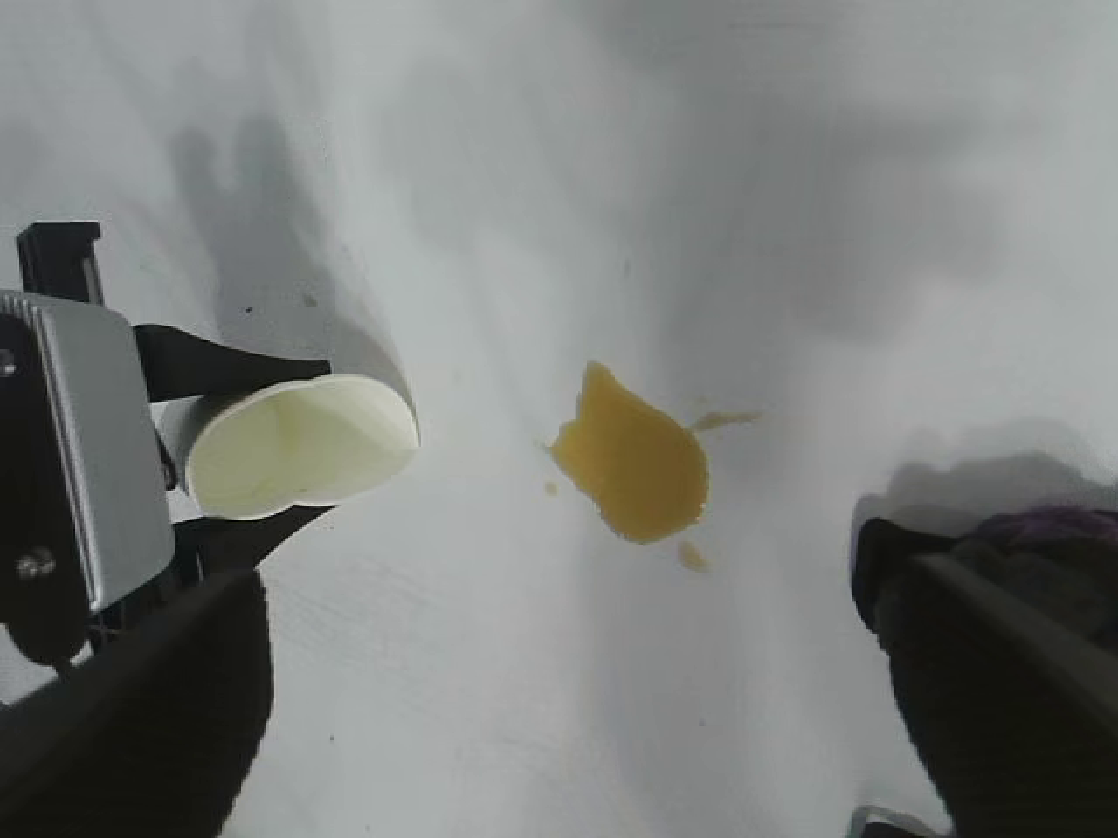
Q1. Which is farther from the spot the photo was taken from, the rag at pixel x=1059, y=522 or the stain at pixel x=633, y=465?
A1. the stain

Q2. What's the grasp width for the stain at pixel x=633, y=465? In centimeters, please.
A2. 5.2 cm

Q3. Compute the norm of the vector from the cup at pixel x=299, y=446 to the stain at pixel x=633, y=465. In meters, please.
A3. 0.108 m

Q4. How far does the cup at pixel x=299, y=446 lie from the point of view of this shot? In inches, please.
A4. 11.4 in

